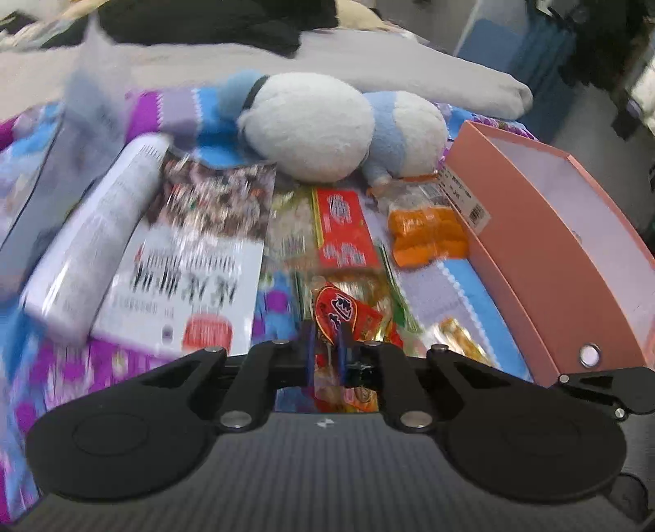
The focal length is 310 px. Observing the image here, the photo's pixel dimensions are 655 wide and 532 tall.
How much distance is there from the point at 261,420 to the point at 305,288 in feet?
0.559

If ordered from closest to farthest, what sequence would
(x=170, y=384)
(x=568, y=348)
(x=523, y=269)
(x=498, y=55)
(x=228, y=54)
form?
(x=170, y=384) < (x=568, y=348) < (x=523, y=269) < (x=228, y=54) < (x=498, y=55)

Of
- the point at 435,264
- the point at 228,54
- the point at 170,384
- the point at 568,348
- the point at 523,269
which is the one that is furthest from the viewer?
the point at 228,54

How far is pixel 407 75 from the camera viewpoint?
1.718 ft

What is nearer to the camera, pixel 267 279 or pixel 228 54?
pixel 267 279

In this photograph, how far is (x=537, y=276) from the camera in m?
0.236

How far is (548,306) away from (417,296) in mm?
129

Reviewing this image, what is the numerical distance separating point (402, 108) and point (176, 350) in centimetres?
31.3

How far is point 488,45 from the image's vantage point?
133.2cm

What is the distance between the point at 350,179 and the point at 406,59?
20.86 inches

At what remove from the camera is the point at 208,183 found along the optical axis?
9.80 inches

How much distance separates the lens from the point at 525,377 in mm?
237

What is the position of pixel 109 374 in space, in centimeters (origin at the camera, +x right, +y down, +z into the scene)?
(-14.2, 7.7, 15.2)

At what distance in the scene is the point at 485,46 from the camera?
1.353 meters

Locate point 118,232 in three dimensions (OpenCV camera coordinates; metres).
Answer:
(-0.157, -0.019, 0.192)

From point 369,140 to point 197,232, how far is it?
0.624ft

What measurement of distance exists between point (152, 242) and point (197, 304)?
0.217 ft

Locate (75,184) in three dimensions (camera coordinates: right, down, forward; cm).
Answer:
(-18.0, -5.2, 15.9)

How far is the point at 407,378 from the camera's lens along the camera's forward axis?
78 mm

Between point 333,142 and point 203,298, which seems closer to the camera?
point 203,298

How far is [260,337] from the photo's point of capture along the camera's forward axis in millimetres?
213

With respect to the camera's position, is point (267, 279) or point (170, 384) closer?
point (170, 384)

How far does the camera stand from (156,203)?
0.740 ft
